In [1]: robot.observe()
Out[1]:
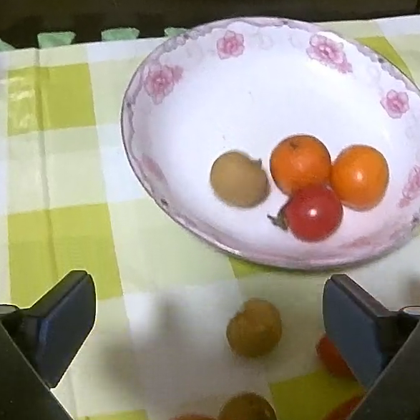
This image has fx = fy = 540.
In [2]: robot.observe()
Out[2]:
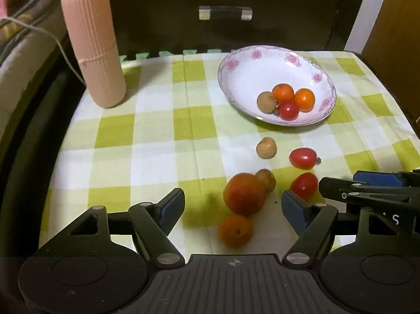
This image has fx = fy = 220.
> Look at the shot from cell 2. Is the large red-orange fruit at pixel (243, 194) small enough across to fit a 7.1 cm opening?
Yes
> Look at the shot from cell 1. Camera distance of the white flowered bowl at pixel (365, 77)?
I'd estimate 33.5 cm.
